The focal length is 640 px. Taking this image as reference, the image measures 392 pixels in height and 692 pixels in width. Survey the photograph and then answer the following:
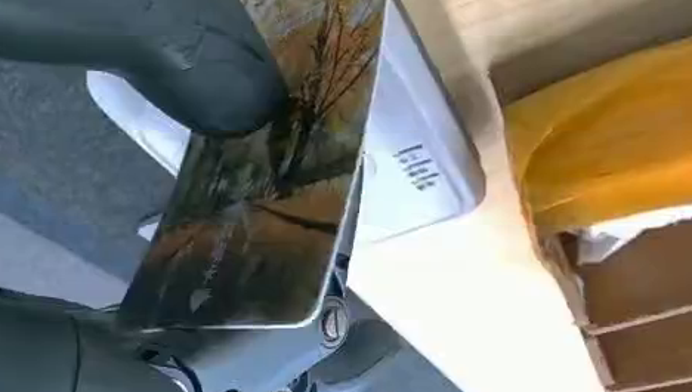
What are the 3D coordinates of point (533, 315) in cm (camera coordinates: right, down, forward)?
(10.3, 6.7, 37.5)

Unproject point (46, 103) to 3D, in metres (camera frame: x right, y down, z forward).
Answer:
(-0.597, -0.185, 1.207)

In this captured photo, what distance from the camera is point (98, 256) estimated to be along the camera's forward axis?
5.540 feet

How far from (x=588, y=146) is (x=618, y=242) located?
0.030 metres

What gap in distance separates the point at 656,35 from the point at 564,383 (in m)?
0.322

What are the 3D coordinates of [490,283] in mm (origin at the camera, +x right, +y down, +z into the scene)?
(72, 44, 339)

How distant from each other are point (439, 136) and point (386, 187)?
0.026m

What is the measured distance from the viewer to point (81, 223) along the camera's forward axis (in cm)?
155.2

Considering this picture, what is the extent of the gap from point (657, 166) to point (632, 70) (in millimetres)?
30

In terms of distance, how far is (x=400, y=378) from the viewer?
2628 millimetres

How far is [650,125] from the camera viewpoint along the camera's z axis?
0.593 ft

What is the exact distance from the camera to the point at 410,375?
2618mm

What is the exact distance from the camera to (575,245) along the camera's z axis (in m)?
0.201

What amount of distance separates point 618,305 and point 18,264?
1789 millimetres

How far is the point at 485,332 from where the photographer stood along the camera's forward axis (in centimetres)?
38.6

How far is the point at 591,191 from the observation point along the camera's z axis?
18.0 centimetres

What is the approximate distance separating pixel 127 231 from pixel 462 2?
1535 mm

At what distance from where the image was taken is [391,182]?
21.4 centimetres
